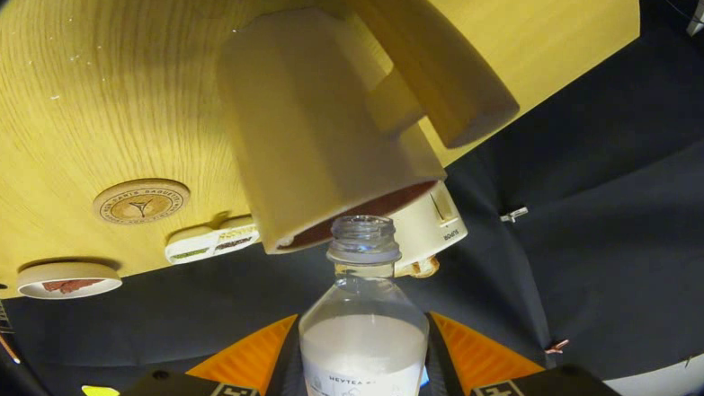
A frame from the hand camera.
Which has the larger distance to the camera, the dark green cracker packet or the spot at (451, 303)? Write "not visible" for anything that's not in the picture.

not visible

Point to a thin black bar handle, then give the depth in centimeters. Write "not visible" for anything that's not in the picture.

not visible

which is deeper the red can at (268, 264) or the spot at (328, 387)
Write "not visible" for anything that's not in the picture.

not visible

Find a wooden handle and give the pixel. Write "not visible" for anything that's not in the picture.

(426, 66)

